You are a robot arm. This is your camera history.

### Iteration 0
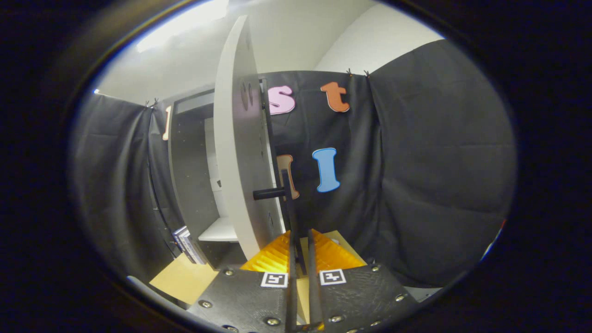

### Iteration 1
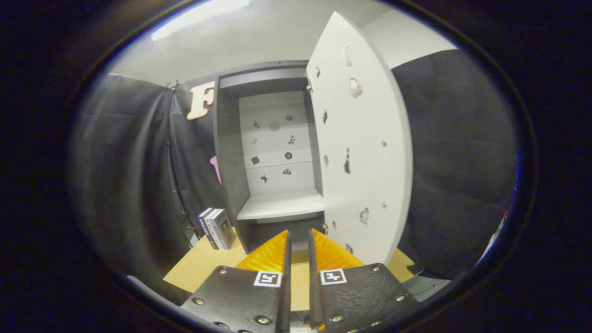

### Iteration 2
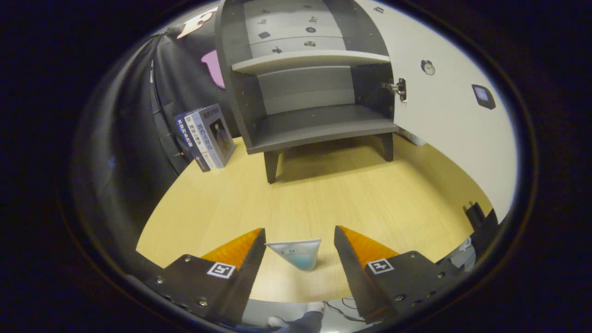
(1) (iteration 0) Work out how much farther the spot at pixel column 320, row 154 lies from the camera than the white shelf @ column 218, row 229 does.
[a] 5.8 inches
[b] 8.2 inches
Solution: [b]
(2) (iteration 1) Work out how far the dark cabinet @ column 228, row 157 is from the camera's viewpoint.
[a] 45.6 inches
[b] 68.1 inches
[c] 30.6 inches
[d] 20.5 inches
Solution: [d]
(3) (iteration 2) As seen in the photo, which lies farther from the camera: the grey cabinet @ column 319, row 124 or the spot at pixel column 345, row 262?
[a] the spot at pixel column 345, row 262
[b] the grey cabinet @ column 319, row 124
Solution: [b]
